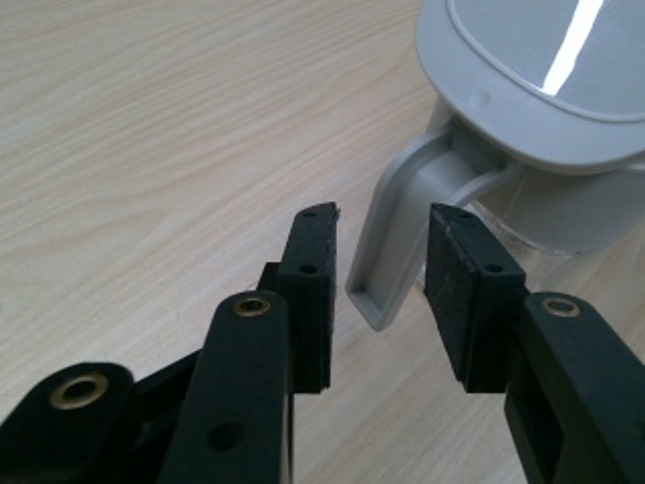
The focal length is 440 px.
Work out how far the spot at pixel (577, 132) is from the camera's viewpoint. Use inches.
3.7 in
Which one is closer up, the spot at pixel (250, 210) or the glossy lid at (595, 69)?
the glossy lid at (595, 69)
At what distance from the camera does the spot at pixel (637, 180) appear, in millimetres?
107 mm
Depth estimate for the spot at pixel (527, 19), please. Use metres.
0.109 m
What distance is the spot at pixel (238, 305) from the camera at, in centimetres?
7.5 cm
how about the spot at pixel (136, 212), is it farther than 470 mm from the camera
no
